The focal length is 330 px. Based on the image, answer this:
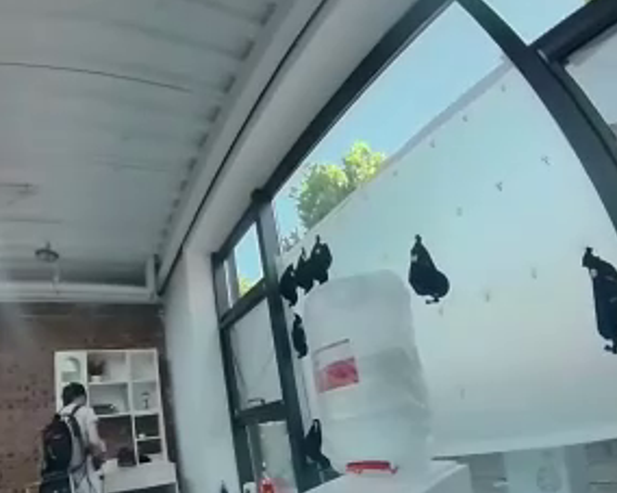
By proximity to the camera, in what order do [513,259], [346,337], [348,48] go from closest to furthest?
[346,337] → [513,259] → [348,48]

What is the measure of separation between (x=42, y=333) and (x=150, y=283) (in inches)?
53.21

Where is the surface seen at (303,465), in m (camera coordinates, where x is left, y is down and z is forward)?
(0.014, 1.223, 1.566)

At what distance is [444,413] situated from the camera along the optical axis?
3.520ft

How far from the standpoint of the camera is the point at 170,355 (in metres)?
3.268

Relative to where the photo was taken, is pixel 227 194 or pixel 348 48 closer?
pixel 348 48

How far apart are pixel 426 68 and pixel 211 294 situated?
2.411m

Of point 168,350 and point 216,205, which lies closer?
point 216,205

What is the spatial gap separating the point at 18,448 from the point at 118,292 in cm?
196.7

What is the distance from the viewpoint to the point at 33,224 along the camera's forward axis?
99.59 inches

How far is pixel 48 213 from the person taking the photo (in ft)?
8.189

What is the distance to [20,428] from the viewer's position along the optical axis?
2210 millimetres

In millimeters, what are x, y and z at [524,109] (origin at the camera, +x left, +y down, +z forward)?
(-729, -503, 1052)

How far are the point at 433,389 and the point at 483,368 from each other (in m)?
0.225

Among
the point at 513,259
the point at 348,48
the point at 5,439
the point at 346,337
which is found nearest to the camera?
the point at 346,337

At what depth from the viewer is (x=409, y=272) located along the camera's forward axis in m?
1.341

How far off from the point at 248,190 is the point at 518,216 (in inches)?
73.24

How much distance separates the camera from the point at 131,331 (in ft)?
11.113

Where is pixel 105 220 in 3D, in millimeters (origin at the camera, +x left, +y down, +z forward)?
(1864, -328, 2810)

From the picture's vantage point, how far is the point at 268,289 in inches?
83.32

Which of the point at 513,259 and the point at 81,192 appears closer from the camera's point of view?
the point at 513,259

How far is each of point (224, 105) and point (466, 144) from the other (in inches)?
59.49

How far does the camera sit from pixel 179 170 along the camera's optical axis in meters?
2.581
